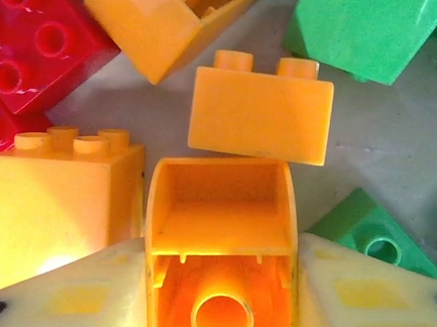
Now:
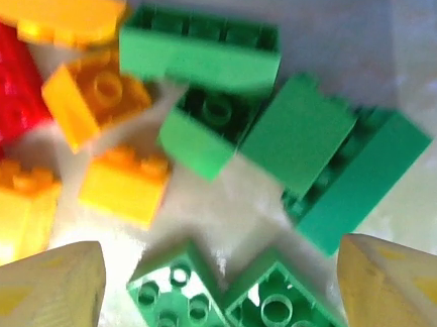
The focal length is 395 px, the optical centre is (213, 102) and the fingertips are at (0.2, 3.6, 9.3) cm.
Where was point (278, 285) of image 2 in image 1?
out of view
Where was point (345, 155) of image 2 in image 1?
out of view
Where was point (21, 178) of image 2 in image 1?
[84, 140]
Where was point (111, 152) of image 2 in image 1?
[226, 55]
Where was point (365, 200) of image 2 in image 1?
out of view
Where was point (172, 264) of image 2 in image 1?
[355, 234]
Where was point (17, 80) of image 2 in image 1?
out of view
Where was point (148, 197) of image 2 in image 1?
[309, 116]
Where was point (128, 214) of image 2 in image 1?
[279, 153]
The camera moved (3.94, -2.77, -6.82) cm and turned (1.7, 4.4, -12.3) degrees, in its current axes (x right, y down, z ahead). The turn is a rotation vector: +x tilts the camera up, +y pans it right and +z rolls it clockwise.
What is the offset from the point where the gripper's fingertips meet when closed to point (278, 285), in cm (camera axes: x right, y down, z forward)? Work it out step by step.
In image 1: out of view, so can't triangulate
Depth by eye ≈ 17.1 cm
Right of the camera = (x - centre x) * depth / focal length = (278 - 213) * 17.1 / 395 = 2.8 cm
Down from the camera = (y - centre y) * depth / focal length = (285 - 102) * 17.1 / 395 = 7.9 cm
Offset = (right, down, depth) - fingertips = (2.8, 7.9, 17.1) - (0.2, 3.6, 9.3) = (2.6, 4.3, 7.8) cm
If I closed now, would that point be between the fingertips? no
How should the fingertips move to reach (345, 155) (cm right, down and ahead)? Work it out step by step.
In image 1: out of view, so can't triangulate
Depth by eye ≈ 15.9 cm
Right of the camera = (x - centre x) * depth / focal length = (345 - 213) * 15.9 / 395 = 5.3 cm
Down from the camera = (y - centre y) * depth / focal length = (155 - 102) * 15.9 / 395 = 2.1 cm
Offset = (right, down, depth) - fingertips = (5.3, 2.1, 15.9) - (0.2, 3.6, 9.3) = (5.1, -1.5, 6.6) cm
If I closed now, would that point be between the fingertips? no
